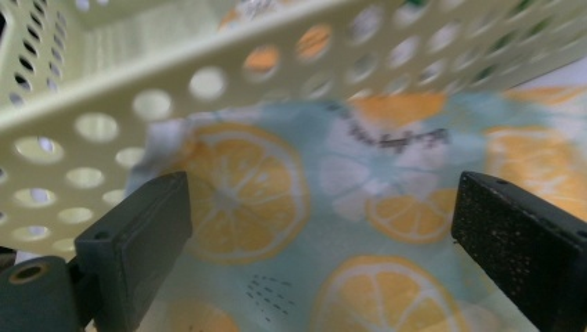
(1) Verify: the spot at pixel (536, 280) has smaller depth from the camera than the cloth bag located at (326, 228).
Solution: yes
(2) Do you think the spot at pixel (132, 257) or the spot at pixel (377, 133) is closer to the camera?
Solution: the spot at pixel (132, 257)
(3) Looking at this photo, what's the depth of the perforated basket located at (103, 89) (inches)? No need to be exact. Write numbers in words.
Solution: three inches
